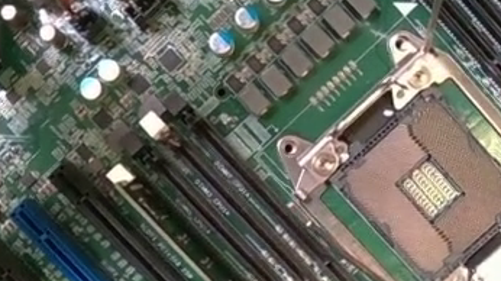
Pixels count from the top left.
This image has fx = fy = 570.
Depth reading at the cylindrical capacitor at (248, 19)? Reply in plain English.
The camera sees the cylindrical capacitor at (248, 19) at a depth of 20 cm.
